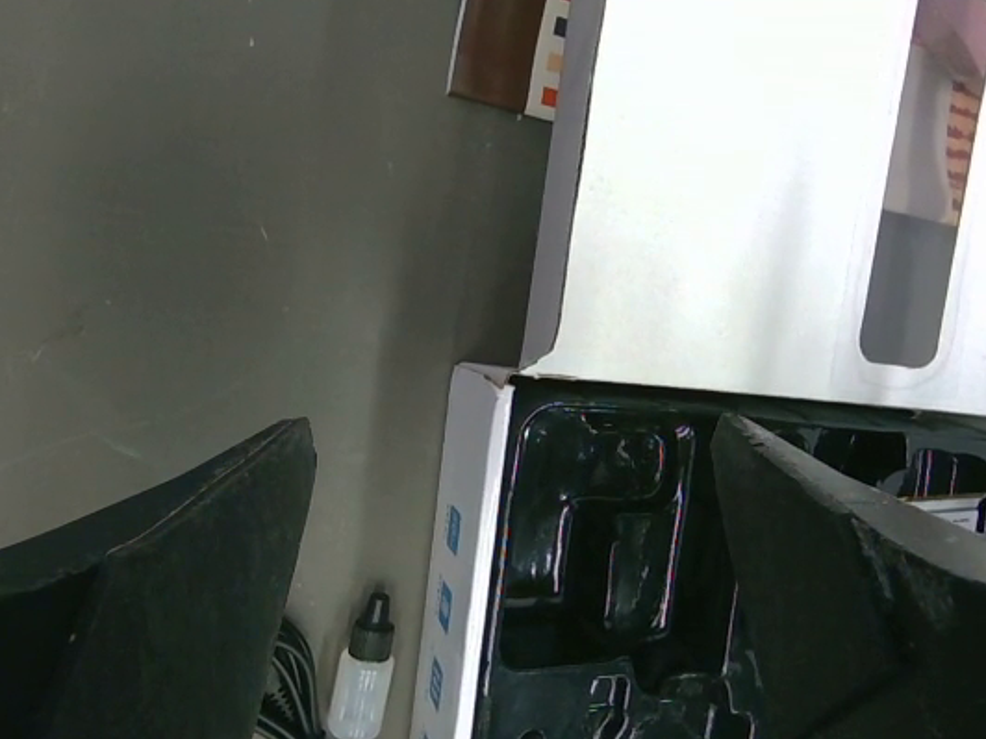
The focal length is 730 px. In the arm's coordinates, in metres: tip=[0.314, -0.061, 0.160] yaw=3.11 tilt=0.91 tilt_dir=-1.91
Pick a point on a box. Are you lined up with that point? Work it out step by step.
Box: at (725, 250)
Where the gripper would land, going straight down: (378, 387)
Error right in the picture ~ 0.110 m
Error up in the picture ~ 0.051 m
Picture right, in the arm's axes = (cos(yaw), sin(yaw)) = (cos(3.11), sin(3.11)) = (-1.000, 0.032)
Picture up, in the arm's axes = (-sin(yaw), cos(yaw)) = (-0.032, -1.000)
Move = error right * picture right + error up * picture up = 0.110 * (-1.000, 0.032) + 0.051 * (-0.032, -1.000) = (-0.112, -0.047) m
New position = tip + move = (0.314, -0.061) + (-0.112, -0.047) = (0.202, -0.108) m
Length of the move = sqrt((-0.112)**2 + (-0.047)**2) = 0.121 m
Lined up (within 0.02 m)? 0.121 >= 0.02, so no
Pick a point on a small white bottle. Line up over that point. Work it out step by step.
Small white bottle: at (367, 662)
Where the gripper would land, going straight down: (378, 387)
Error right in the picture ~ -0.008 m
Error up in the picture ~ -0.103 m
Picture right, in the arm's axes = (cos(yaw), sin(yaw)) = (cos(3.11), sin(3.11)) = (-1.000, 0.032)
Picture up, in the arm's axes = (-sin(yaw), cos(yaw)) = (-0.032, -1.000)
Move = error right * picture right + error up * picture up = -0.008 * (-1.000, 0.032) + (-0.103) * (-0.032, -1.000) = (0.011, 0.103) m
New position = tip + move = (0.314, -0.061) + (0.011, 0.103) = (0.325, 0.042) m
Length of the move = sqrt(0.011**2 + 0.103**2) = 0.104 m
Lined up already (within 0.02 m)? 0.104 >= 0.02, so no
